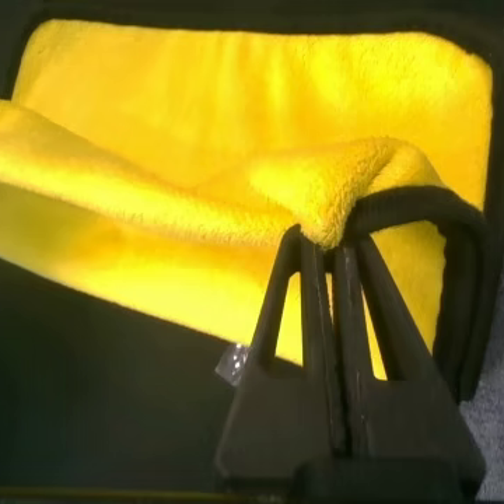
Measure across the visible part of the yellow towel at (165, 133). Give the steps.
True size ~ 14.9 cm
Edges: (159, 315), (169, 30)
Size in pixels = sqrt((169 - 159)**2 + (315 - 30)**2) = 285 px
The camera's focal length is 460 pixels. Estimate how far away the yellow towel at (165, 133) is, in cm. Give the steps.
Distance = focal length * true size / size in pixels = 460 * 14.9 / 285 = 24.0 cm
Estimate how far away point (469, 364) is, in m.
0.168
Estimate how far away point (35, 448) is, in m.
0.261
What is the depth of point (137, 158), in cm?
23.8
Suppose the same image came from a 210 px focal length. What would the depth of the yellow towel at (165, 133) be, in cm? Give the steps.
Distance = focal length * true size / size in pixels = 210 * 14.9 / 285 = 11.0 cm
